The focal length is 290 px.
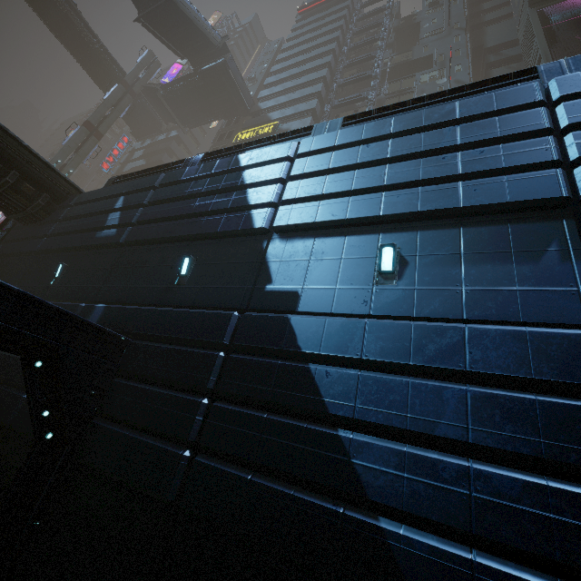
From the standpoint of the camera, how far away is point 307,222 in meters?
7.04

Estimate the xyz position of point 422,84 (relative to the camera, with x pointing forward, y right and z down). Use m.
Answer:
(29.14, 13.25, -20.63)

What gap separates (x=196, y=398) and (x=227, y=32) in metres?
86.3

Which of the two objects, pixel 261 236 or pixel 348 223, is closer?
pixel 348 223

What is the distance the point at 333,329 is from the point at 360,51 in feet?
152

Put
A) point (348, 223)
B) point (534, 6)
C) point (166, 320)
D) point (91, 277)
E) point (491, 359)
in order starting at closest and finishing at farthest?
point (491, 359) < point (348, 223) < point (166, 320) < point (91, 277) < point (534, 6)

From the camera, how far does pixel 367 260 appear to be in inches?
239

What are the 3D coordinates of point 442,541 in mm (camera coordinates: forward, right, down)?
(3445, 1803, 2977)

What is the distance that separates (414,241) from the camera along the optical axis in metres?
5.86

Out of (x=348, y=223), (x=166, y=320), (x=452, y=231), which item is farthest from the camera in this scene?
(x=166, y=320)

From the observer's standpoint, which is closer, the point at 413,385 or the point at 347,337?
the point at 413,385

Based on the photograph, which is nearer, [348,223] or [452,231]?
[452,231]

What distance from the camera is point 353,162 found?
750 centimetres

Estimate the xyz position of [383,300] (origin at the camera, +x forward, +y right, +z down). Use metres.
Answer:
(5.46, 1.75, 0.18)

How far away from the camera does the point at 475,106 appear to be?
22.3ft

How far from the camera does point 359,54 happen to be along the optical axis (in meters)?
37.8

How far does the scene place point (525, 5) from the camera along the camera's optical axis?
27.3m

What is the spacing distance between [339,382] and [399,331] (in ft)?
4.32

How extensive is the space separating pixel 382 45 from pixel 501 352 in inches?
1619

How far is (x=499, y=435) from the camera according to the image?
145 inches

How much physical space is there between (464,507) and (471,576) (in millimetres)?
620

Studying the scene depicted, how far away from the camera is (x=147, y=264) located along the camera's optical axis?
9.21 meters

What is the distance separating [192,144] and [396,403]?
5420cm
